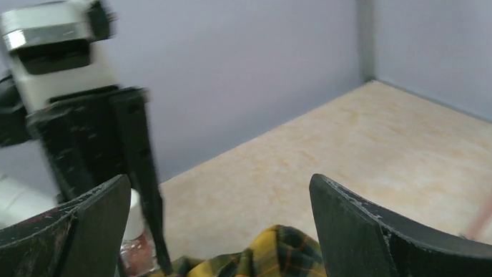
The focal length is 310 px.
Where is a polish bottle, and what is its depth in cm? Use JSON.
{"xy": [136, 251], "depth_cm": 18.9}
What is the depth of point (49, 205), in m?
0.451
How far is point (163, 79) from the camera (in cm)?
70.9
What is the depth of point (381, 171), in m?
0.589
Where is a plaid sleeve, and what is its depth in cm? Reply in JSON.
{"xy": [269, 276], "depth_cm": 42.4}
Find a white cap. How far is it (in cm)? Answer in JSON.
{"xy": [134, 225], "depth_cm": 18.0}
